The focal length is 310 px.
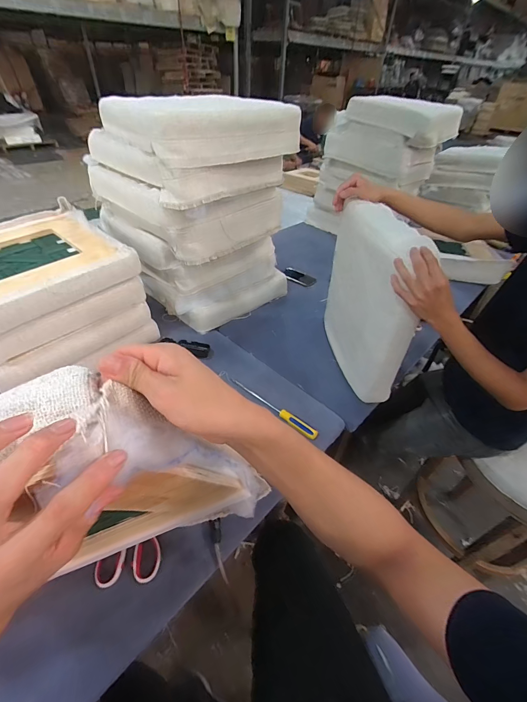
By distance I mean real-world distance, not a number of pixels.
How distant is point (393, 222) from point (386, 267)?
0.155 meters

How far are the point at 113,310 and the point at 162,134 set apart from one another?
0.477 meters

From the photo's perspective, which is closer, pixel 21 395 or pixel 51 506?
pixel 51 506

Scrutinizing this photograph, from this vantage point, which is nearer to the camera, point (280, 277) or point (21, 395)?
point (21, 395)

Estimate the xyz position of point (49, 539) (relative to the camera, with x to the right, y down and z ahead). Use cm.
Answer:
(-13.2, 11.6, 19.0)

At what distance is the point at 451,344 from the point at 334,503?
1.756 feet

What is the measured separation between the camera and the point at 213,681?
100.5 cm

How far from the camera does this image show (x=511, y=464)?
2.831 feet

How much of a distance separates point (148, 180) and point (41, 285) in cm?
38.3

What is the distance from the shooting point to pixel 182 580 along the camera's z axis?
60.2 centimetres

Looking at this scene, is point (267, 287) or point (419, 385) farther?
point (267, 287)

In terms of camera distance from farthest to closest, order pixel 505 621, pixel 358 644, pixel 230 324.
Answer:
pixel 230 324, pixel 358 644, pixel 505 621

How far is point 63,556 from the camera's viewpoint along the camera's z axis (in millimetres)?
223

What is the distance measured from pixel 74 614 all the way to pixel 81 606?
0.046ft

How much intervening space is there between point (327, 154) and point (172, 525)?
206.0 centimetres

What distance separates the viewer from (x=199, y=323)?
1.152 metres

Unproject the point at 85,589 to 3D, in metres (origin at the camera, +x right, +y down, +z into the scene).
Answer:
(-0.322, 0.429, 0.559)

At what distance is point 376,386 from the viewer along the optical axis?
85.0 centimetres

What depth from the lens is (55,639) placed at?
1.681 feet

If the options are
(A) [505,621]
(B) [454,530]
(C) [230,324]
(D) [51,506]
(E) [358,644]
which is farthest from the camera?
(B) [454,530]

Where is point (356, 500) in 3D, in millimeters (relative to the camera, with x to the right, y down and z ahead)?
(98, 157, 330)

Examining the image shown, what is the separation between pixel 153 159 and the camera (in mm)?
784

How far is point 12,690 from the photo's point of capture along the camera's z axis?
0.464 meters
